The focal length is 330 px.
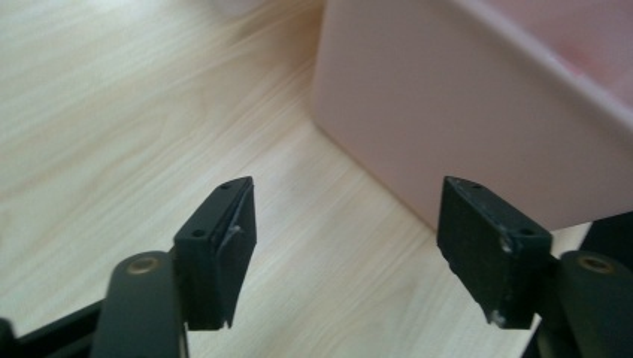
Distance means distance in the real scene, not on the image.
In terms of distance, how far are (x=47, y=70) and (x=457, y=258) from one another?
0.255m

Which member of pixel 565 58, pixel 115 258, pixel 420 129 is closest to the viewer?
pixel 420 129

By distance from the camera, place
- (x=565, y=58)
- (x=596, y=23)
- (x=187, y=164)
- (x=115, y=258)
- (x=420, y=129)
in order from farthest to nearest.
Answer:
(x=565, y=58)
(x=596, y=23)
(x=187, y=164)
(x=115, y=258)
(x=420, y=129)

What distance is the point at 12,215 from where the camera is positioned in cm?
17.0

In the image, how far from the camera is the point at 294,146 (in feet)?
0.698

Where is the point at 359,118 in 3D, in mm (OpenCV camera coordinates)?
(23, -34, 180)

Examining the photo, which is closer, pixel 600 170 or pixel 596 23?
pixel 600 170

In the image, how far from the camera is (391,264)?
0.194 meters

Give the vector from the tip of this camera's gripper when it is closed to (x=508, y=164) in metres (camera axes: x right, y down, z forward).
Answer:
(0.066, -0.013, 0.014)

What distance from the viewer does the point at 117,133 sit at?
19.6cm

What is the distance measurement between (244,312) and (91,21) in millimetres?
220

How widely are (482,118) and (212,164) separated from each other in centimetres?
14.9

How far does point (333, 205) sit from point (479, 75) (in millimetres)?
115

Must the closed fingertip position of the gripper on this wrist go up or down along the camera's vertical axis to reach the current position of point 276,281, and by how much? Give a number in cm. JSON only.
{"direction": "down", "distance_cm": 4.9}

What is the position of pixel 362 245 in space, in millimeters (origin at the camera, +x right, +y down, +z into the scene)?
(27, 40, 195)

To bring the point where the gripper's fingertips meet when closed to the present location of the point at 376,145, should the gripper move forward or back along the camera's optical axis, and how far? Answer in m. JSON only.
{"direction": "forward", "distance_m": 0.072}

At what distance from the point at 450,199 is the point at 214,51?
201 mm

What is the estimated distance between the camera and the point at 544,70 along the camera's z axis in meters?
0.094

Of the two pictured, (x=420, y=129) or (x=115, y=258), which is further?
(x=115, y=258)

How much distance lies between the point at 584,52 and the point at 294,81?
23.5cm

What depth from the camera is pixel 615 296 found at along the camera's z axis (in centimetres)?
5.6

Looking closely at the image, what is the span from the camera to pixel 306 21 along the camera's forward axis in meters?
0.255

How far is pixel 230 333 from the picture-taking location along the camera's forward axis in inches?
6.55

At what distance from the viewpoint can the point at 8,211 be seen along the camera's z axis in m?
0.170

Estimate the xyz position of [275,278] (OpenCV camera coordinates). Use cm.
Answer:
(-2.3, 5.5, 18.0)

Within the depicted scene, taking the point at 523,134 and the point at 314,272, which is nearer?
the point at 523,134

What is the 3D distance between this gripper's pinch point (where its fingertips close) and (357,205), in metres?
0.093
